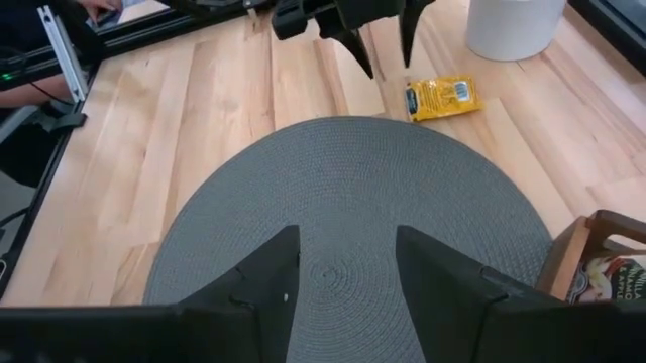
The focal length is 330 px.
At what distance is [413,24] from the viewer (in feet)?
0.977

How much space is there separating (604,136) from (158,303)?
1.476ft

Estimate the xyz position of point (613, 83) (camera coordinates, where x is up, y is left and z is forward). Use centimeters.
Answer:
(10.1, -29.6, 32.7)

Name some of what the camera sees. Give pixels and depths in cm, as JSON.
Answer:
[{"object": "packet", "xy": [441, 97], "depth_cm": 35.7}]

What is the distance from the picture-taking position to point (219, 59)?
517 millimetres

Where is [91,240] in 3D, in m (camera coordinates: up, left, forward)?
(-0.068, 0.270, 0.382)

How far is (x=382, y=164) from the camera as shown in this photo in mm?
339

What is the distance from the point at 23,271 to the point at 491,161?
0.533 m

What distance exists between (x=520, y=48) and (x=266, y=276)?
0.405 meters

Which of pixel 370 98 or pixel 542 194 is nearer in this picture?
pixel 542 194

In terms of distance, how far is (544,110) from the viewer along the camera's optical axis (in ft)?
1.082

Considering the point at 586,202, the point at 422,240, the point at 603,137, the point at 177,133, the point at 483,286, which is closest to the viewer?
the point at 483,286

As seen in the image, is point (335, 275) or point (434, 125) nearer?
point (335, 275)

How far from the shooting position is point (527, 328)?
0.050m

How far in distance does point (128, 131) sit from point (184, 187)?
165 mm

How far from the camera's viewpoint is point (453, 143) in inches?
13.05

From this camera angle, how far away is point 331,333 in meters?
0.266

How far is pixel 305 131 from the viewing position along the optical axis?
1.273ft
